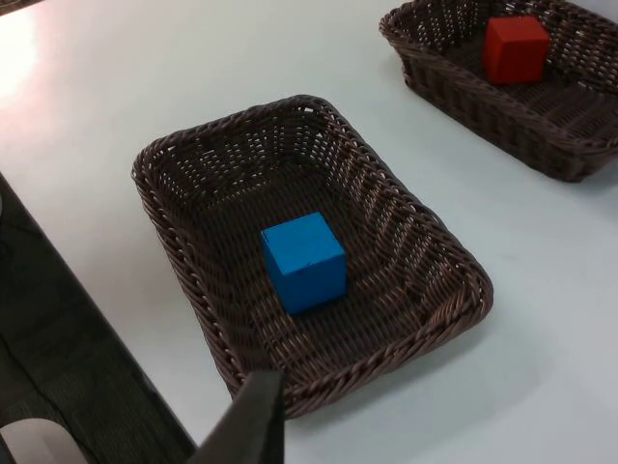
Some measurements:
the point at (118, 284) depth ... 49.7 centimetres.
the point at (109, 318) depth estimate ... 47.6 centimetres.
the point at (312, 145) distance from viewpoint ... 56.2 centimetres.
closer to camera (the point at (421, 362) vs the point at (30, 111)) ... The point at (421, 362).
